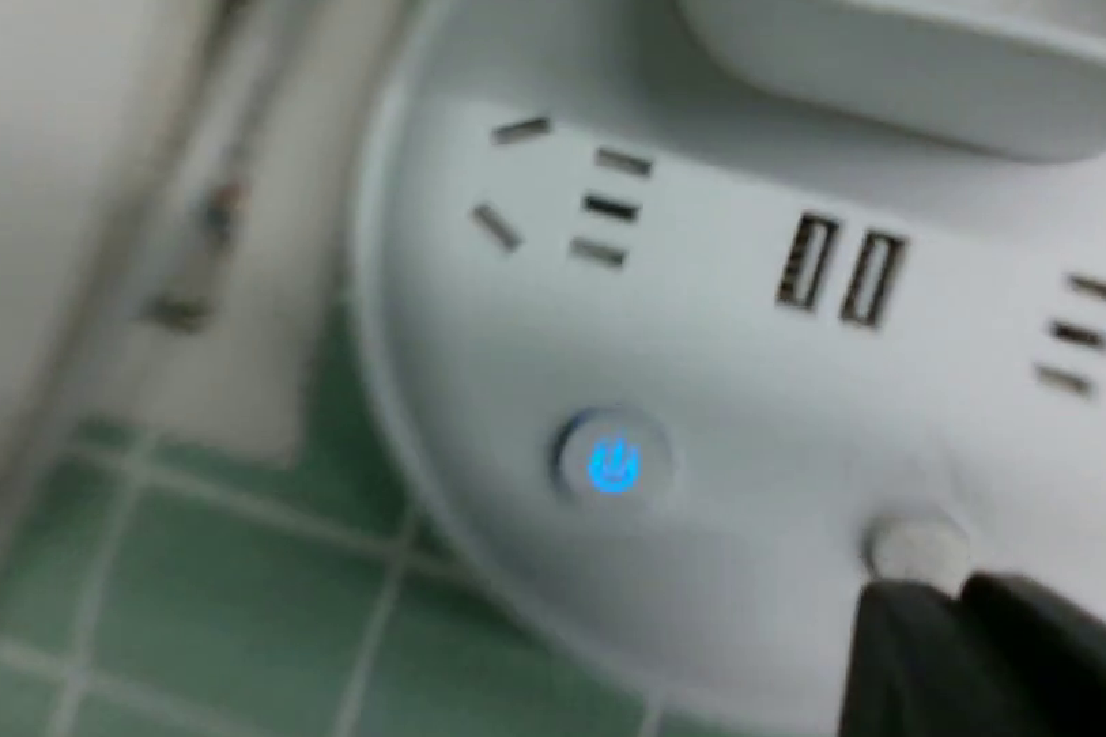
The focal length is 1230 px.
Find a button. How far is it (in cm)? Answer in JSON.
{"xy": [616, 460], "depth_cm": 17.0}
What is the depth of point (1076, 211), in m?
0.16
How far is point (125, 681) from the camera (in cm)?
21.5
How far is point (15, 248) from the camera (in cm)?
16.9
